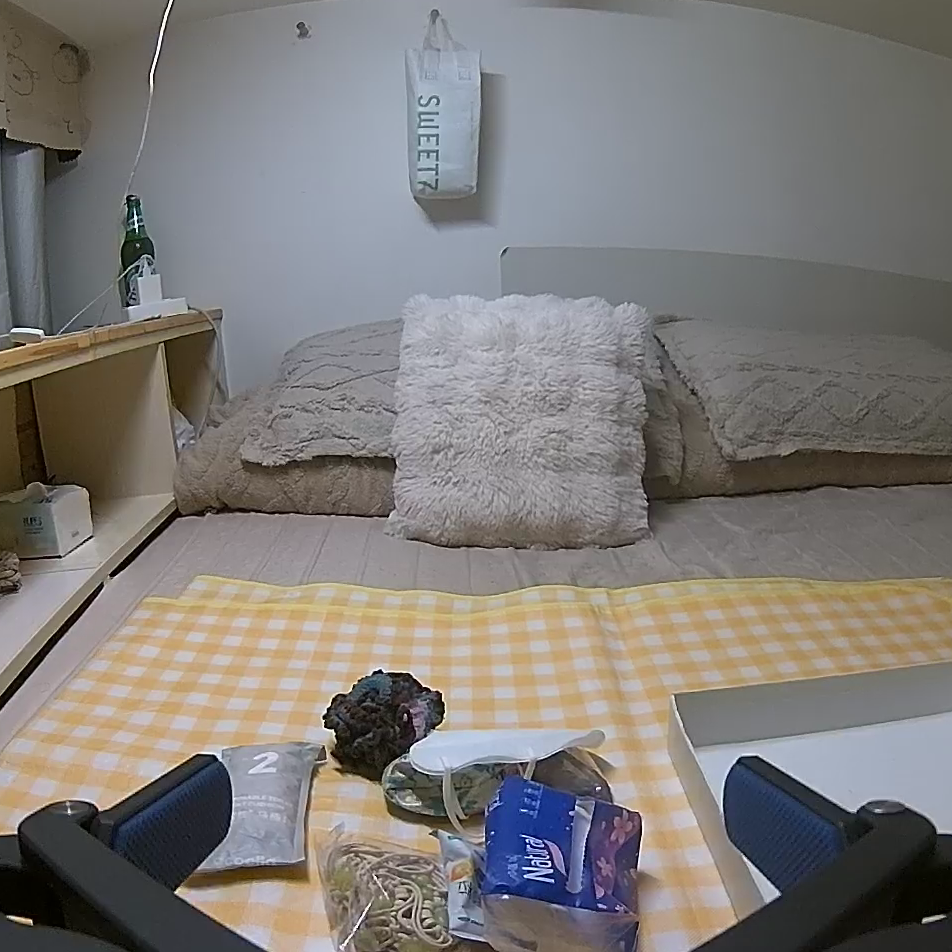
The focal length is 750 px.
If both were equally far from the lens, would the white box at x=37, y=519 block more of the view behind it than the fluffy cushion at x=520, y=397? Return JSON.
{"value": "no"}

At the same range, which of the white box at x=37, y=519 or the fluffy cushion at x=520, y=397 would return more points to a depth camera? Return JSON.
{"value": "the fluffy cushion"}

